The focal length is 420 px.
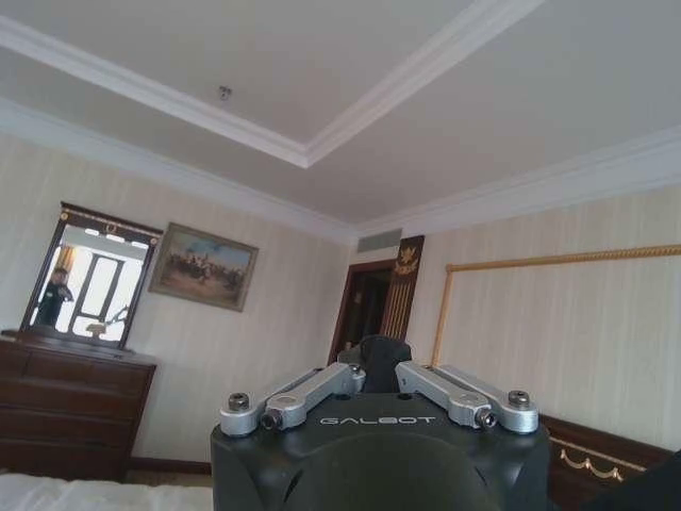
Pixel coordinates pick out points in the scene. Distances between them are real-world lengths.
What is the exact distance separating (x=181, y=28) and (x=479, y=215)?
2.03 meters

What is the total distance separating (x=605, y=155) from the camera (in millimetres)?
2058

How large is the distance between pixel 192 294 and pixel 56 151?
4.904 feet

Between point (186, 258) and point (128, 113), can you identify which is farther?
point (186, 258)

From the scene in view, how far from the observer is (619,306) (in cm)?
183.1

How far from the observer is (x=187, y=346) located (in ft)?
11.60

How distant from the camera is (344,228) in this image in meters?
4.29

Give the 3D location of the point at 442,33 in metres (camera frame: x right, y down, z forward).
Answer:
(0.405, -0.923, 1.694)

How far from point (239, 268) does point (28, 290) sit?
1569 millimetres

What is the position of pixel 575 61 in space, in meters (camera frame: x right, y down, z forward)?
(0.865, -0.743, 1.549)

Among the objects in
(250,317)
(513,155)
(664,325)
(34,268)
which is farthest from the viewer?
(250,317)

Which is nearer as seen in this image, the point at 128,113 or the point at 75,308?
the point at 128,113

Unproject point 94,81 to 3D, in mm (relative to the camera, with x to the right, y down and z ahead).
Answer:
(-1473, -1065, 2471)

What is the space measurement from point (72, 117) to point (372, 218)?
2524mm

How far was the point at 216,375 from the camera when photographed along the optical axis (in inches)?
142.70

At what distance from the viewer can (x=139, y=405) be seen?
9.564 ft

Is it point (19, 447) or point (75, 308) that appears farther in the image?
point (75, 308)

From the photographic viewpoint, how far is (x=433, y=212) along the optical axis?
3.25 metres

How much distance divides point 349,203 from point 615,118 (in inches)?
85.79

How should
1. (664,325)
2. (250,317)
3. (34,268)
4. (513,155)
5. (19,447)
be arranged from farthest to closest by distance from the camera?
(250,317) → (34,268) → (19,447) → (513,155) → (664,325)

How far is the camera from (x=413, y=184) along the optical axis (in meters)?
3.00

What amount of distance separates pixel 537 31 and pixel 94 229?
10.546 ft

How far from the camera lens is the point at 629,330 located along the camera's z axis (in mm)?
1767
